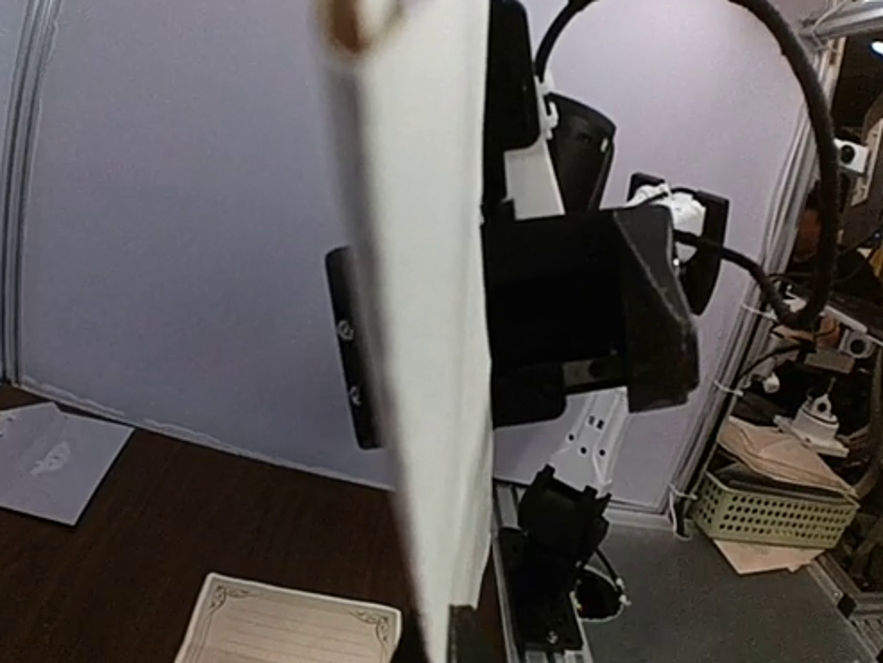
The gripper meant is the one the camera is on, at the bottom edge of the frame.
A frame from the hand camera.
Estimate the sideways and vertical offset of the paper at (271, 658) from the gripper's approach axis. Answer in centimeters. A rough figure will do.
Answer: Move the gripper 14 centimeters left and 35 centimeters down.
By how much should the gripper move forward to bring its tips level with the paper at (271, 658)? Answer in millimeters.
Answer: It's 221 millimeters.
